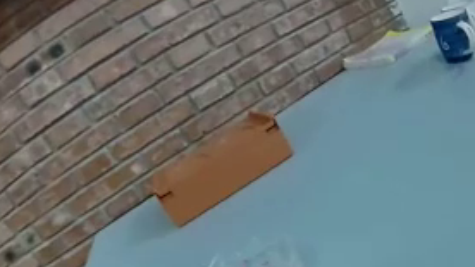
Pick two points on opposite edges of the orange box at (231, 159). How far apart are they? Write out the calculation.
Actual size ≈ 23.4 cm
Opposite edges: (163, 204), (279, 129)
Size in the image = √((279 - 163)² + (204 - 129)²) = 138 px
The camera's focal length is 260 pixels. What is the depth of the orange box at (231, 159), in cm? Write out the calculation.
Depth = focal length × actual size / size in the image = 260 × 23.4 / 138 = 44.1 cm
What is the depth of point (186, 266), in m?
0.343
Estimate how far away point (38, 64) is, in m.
0.551
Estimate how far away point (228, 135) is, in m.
0.523
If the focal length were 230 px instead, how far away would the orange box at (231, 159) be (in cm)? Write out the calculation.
Depth = focal length × actual size / size in the image = 230 × 23.4 / 138 = 39.0 cm
